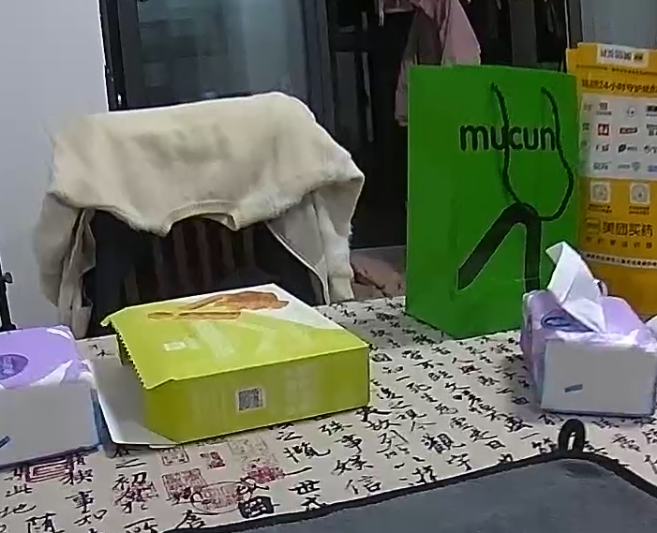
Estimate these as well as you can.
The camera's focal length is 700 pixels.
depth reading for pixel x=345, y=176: 1.5 m
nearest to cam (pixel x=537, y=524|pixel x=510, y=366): pixel x=537, y=524
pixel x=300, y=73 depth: 2.3 m
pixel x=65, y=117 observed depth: 1.9 m
